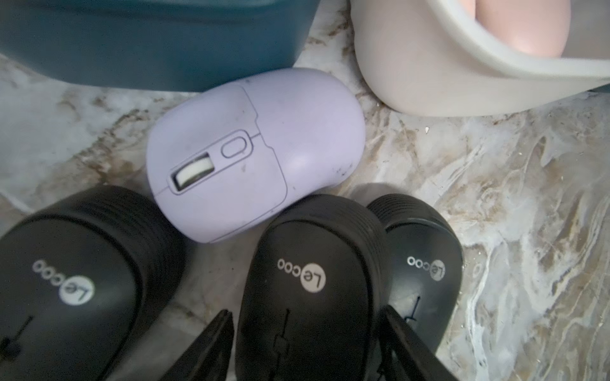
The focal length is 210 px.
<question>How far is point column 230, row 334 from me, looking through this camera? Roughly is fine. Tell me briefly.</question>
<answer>About 92 millimetres from the camera.</answer>
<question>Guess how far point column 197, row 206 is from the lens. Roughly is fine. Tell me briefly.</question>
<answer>It's about 87 millimetres away.</answer>
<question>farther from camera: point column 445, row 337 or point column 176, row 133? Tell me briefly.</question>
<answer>Point column 445, row 337 is the farther one.</answer>
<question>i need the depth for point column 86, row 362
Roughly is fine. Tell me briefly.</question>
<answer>Maybe 77 millimetres.</answer>
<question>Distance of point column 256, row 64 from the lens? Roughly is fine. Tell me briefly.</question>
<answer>Somewhere near 87 millimetres.</answer>
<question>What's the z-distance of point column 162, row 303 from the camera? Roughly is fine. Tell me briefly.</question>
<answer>93 millimetres from the camera.</answer>
